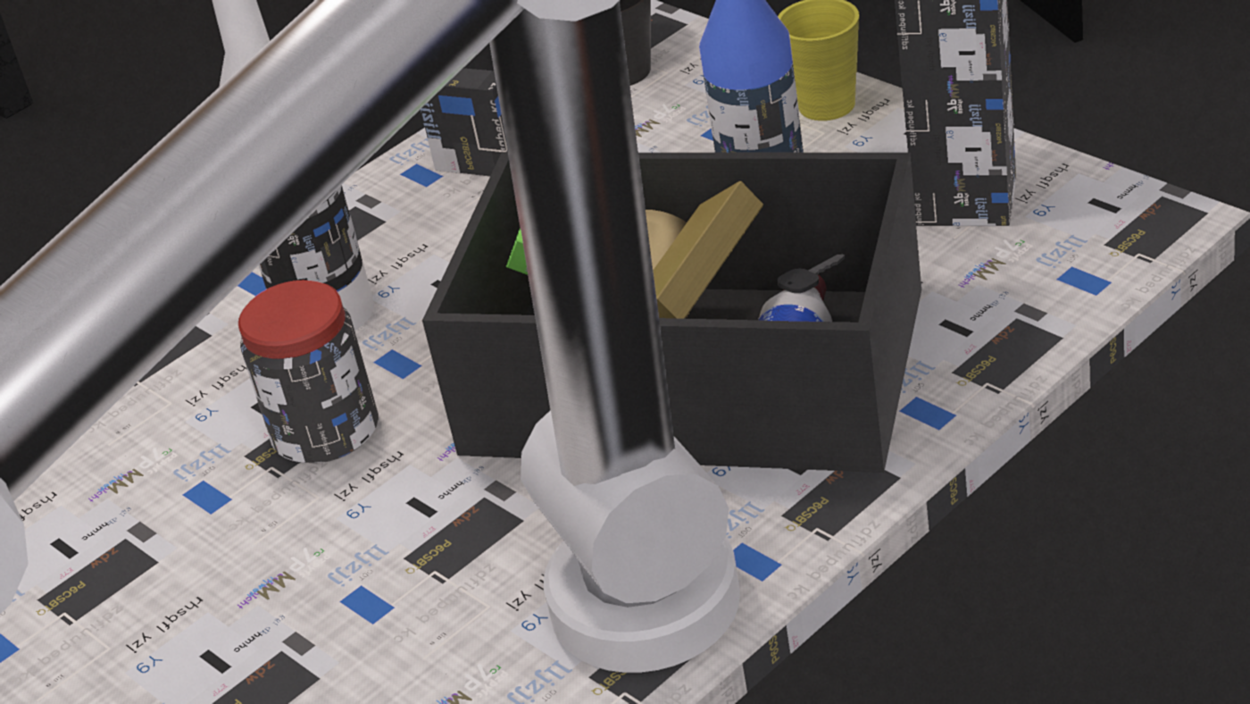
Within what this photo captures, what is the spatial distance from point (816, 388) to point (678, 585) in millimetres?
180

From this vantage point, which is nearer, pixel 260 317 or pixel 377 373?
pixel 260 317

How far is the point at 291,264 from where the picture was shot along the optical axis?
1.636 m

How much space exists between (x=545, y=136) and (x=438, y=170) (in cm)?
69.7

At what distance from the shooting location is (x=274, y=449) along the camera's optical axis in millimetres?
1588

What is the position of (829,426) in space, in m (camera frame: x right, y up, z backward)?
(0.134, -0.049, -1.457)

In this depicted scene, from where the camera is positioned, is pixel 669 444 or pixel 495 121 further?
pixel 495 121

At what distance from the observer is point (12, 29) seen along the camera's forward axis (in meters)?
3.668

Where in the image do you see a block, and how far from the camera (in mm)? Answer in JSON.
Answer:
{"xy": [703, 249], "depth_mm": 1510}

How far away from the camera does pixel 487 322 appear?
57.75 inches

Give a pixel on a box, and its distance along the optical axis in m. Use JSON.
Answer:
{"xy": [465, 124], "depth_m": 1.800}

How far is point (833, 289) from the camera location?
1629mm

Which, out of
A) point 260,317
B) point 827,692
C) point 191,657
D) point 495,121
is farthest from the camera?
point 827,692

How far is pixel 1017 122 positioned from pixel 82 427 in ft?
7.237

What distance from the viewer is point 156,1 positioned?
12.033ft

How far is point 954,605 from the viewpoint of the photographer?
2.318 meters

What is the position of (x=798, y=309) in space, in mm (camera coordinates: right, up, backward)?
(120, 29, -1535)

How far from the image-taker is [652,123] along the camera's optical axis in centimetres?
185.3

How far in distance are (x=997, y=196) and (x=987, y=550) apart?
31.54 inches
